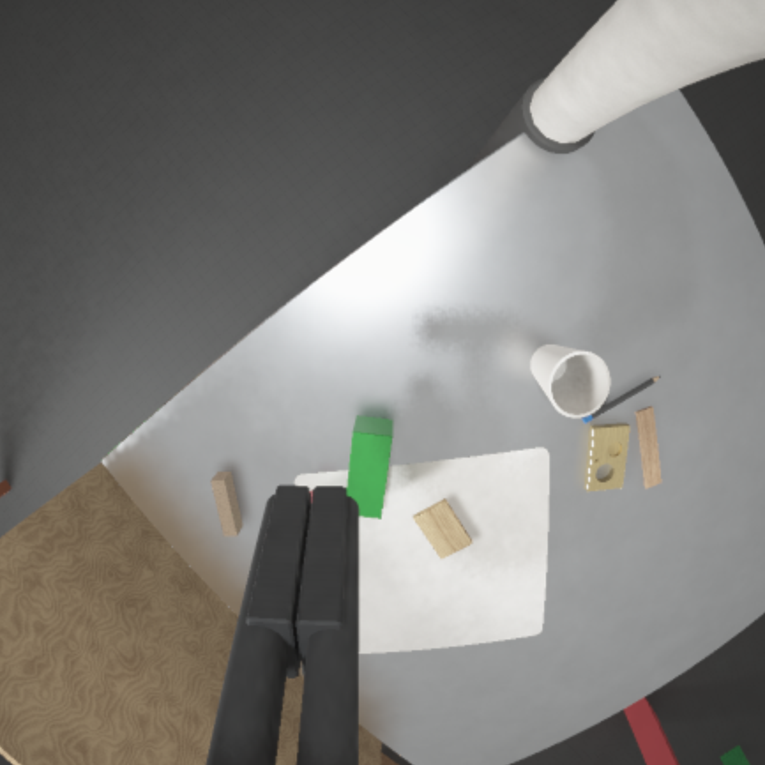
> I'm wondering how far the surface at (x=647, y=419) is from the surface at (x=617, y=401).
~5cm
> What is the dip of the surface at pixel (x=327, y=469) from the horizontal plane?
~1 deg
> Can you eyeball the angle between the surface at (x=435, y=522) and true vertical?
~90 deg
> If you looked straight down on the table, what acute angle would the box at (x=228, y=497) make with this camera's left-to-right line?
~84 deg
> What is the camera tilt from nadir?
~14 deg
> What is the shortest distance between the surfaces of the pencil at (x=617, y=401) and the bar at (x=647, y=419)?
~2cm
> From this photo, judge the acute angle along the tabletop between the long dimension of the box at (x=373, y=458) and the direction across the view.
~83 deg
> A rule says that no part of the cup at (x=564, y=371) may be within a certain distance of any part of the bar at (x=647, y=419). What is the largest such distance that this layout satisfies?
~11cm
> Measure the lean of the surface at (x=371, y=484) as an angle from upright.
~90 deg
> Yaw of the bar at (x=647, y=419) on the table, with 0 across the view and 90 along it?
~72 deg
